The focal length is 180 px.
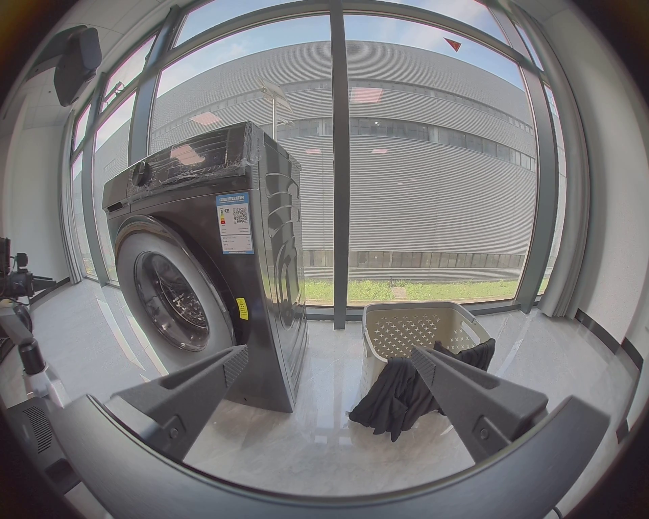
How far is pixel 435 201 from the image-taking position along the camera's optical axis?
0.776 meters

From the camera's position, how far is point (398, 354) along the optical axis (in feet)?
2.012

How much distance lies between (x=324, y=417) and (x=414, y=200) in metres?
0.985

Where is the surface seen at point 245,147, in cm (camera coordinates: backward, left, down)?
(-23.7, 12.6, -17.8)

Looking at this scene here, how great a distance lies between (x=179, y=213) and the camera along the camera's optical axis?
27.6 cm

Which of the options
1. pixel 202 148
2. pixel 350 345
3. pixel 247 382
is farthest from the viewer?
pixel 350 345

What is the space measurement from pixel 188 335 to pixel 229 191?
0.465 m

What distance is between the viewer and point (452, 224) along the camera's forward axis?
802mm

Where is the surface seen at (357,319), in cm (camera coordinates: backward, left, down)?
(-97.8, -18.9, 34.8)

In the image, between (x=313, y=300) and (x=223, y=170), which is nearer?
(x=223, y=170)

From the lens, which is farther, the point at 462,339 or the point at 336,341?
the point at 336,341

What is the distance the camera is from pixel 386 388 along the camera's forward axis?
0.344 metres

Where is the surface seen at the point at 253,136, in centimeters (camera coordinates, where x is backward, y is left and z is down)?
(-24.3, 11.9, -20.5)

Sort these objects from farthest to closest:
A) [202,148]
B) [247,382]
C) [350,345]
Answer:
[350,345], [247,382], [202,148]

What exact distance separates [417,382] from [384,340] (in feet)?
0.912

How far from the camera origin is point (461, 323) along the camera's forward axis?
488 mm

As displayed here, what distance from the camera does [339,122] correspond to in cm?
61.0

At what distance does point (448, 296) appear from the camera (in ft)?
3.073

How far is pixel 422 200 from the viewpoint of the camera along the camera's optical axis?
2.556ft

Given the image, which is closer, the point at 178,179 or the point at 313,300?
the point at 178,179

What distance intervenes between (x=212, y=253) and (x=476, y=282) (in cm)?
132.9

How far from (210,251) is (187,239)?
0.054 metres

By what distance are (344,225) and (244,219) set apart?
1.747ft
